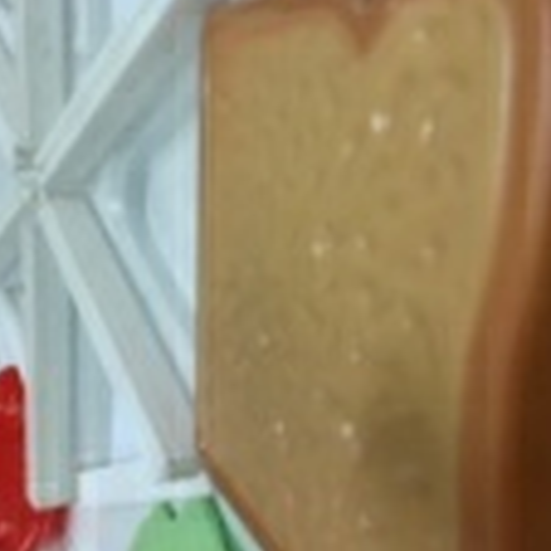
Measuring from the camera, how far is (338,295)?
86mm

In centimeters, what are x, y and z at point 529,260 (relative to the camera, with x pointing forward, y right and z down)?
(6.0, 2.1, -0.1)

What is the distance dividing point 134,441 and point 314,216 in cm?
12.8

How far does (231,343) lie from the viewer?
0.384ft

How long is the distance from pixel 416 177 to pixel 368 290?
1.4 centimetres

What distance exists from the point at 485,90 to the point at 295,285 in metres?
0.040

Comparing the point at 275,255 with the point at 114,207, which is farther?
the point at 114,207

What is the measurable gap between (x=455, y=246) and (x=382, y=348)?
0.016 m

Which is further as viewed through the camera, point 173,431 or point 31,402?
point 31,402

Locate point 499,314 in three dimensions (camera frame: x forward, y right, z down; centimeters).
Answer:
(6.2, 1.9, 0.3)

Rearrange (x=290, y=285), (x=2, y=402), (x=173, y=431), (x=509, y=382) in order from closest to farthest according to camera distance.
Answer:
(x=509, y=382)
(x=290, y=285)
(x=173, y=431)
(x=2, y=402)

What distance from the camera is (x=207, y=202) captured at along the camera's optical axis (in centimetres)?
12.5

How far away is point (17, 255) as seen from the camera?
9.38 inches

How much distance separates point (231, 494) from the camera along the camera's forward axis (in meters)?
0.121

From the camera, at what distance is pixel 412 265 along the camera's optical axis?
7.3 centimetres

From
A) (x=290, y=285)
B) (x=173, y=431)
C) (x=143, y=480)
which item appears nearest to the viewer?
(x=290, y=285)

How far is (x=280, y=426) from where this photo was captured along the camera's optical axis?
102mm

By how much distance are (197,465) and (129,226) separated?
6.3 centimetres

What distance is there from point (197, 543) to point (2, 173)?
5.70 inches

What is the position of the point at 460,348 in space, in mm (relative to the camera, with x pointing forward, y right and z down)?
(67, 17, 7)

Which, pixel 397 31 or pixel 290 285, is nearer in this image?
pixel 397 31

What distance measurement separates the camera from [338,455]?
87 mm

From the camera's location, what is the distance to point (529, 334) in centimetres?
6.1
